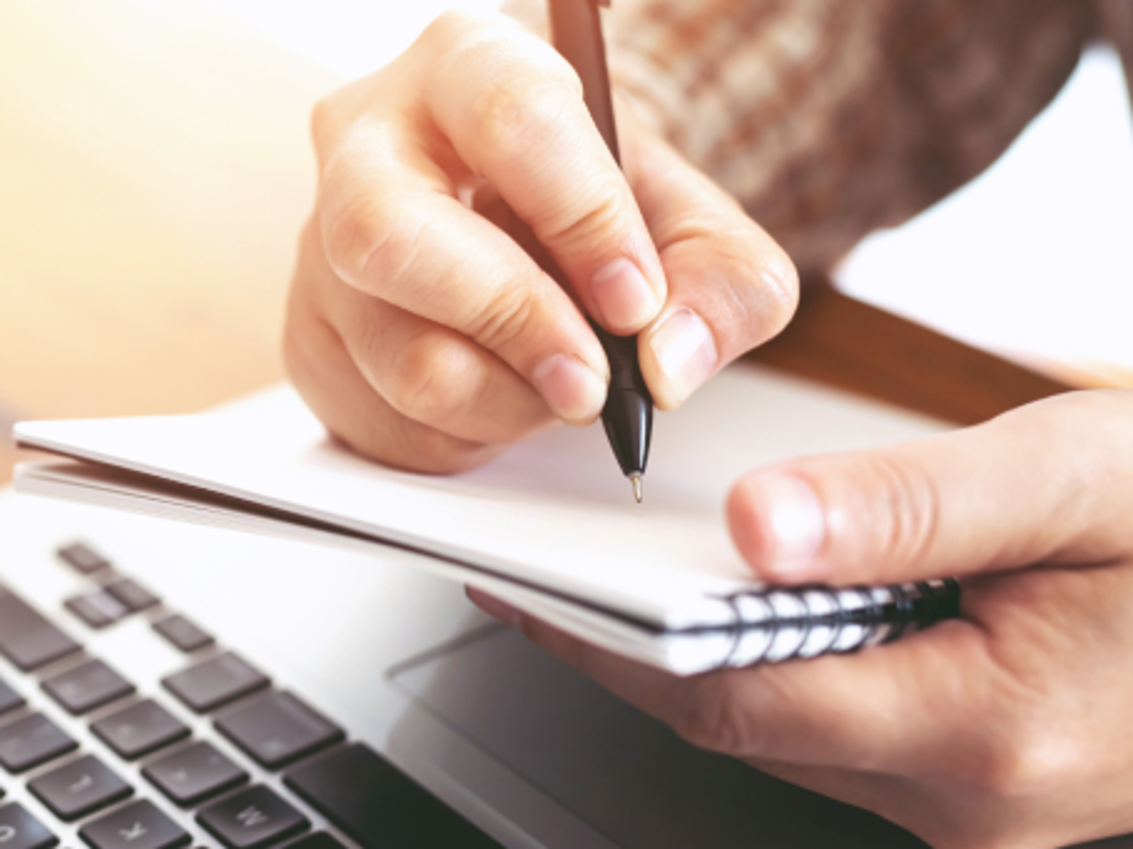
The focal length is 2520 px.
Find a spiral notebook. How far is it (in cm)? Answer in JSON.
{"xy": [531, 516], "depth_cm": 42.6}
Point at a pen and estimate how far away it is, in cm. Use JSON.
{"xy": [586, 56], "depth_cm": 47.8}
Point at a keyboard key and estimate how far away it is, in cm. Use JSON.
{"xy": [11, 623], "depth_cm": 49.0}
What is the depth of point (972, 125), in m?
0.741
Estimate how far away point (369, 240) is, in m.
0.445
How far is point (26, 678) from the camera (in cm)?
47.7
